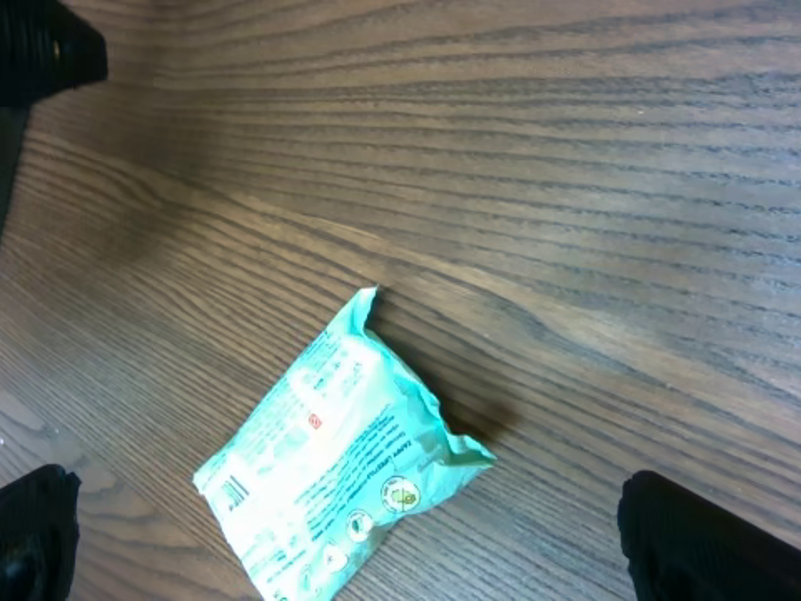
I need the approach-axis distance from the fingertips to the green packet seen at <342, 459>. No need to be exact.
7 centimetres
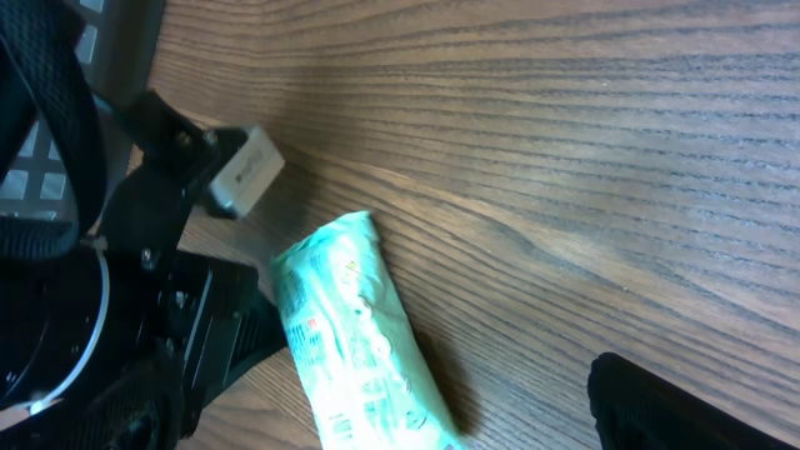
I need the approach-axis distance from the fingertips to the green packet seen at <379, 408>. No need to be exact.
6 centimetres
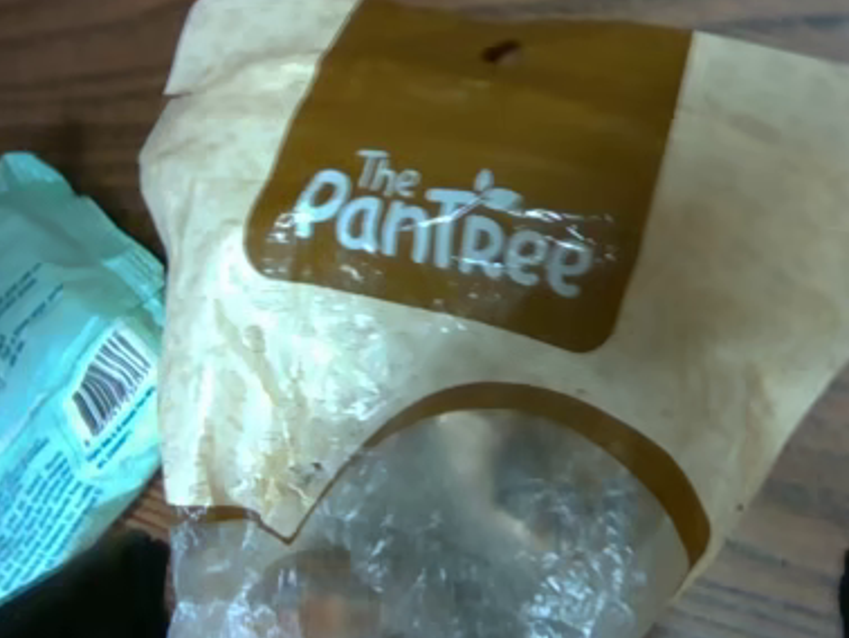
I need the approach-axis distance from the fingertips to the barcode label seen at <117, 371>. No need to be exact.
7 centimetres
